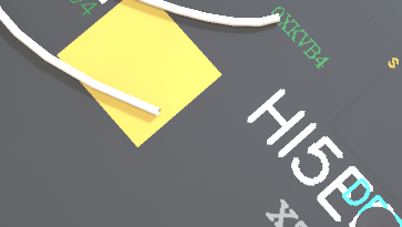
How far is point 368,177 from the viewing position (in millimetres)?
254

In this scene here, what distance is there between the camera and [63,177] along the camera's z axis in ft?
0.898

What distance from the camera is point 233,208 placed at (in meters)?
0.261

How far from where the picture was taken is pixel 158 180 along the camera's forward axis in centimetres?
26.8

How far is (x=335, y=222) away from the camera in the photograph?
0.253 meters

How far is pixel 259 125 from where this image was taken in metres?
0.265

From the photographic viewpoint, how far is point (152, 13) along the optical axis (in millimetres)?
281

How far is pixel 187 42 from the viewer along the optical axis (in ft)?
0.907

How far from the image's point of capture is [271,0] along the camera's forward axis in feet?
0.900
